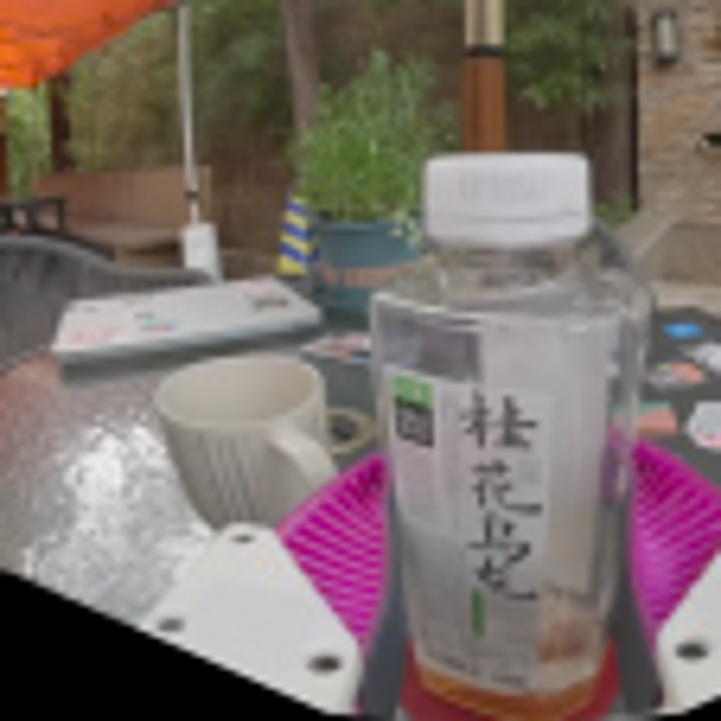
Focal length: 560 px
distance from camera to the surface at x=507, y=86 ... 2.6 m
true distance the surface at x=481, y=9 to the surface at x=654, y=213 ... 1.6 m
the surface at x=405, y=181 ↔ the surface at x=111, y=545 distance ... 0.5 m
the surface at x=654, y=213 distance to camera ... 2.9 m
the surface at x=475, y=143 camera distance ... 2.4 m
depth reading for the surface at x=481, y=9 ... 2.2 m
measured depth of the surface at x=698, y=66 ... 2.4 m
